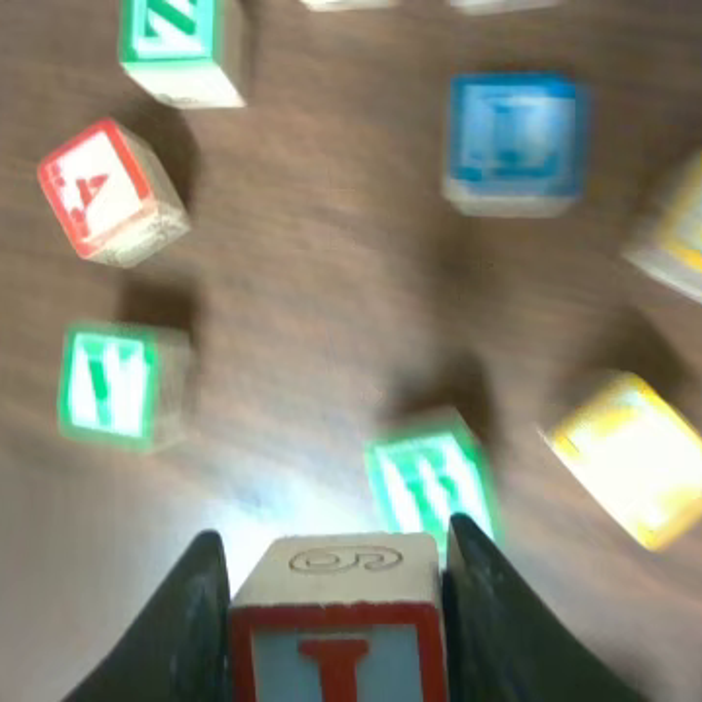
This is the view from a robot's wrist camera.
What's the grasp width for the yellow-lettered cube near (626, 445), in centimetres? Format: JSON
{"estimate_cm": 3.0}
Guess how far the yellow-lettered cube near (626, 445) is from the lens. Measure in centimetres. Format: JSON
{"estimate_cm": 16.7}
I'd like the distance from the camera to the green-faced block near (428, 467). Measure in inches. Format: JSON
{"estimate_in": 6.9}
